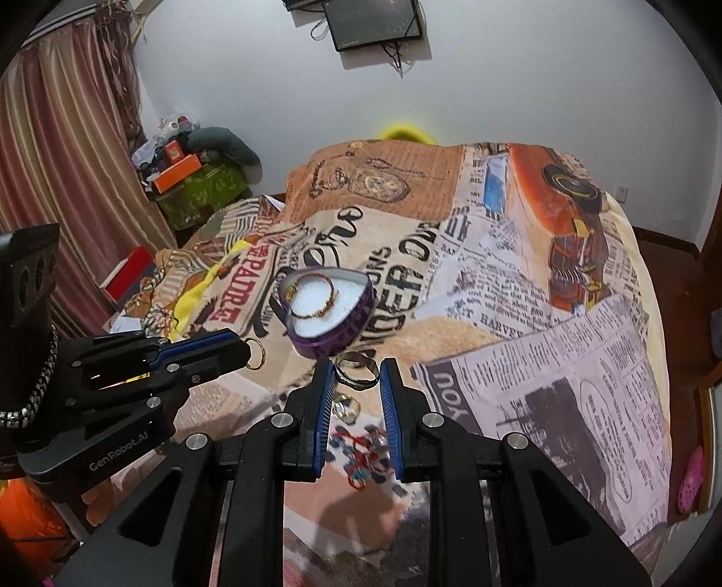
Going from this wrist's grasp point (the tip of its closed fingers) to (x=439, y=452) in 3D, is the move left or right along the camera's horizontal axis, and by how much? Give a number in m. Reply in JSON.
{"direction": "right", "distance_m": 0.023}

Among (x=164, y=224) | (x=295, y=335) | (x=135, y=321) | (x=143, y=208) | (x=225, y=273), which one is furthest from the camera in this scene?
(x=164, y=224)

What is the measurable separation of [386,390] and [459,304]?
0.590ft

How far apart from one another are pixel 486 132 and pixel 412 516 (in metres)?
1.411

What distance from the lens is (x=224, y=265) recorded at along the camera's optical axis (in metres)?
0.408

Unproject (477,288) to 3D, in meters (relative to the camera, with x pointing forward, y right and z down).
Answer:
(0.262, 0.126, -0.010)

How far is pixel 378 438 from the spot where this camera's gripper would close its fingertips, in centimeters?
7.4

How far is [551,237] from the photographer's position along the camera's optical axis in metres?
0.401

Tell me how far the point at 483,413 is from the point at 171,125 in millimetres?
1899

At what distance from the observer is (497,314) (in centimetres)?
24.1

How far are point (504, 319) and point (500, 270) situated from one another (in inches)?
3.33

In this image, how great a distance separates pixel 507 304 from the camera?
0.831ft

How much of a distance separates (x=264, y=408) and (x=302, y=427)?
17.0 centimetres

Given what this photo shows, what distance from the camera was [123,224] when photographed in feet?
4.228

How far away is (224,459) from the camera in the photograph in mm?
64

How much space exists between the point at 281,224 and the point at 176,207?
131.0cm

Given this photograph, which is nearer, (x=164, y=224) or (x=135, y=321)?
(x=135, y=321)

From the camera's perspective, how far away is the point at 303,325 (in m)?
0.274

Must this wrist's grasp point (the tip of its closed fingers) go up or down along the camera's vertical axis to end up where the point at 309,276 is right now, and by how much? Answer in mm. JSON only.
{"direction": "up", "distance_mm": 63}

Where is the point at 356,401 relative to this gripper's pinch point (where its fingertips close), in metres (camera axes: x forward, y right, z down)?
(0.066, 0.002, 0.039)

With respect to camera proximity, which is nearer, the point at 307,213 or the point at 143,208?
the point at 307,213

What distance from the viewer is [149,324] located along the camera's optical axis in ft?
2.185

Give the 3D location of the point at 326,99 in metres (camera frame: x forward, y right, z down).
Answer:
(1.146, -0.126, -1.006)

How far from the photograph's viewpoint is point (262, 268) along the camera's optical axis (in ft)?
1.236

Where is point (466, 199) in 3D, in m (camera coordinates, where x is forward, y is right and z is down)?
(0.519, 0.238, -0.206)

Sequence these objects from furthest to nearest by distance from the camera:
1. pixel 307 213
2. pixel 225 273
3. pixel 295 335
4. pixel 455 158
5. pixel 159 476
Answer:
pixel 455 158, pixel 307 213, pixel 225 273, pixel 295 335, pixel 159 476

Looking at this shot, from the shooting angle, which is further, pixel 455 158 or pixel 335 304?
pixel 455 158
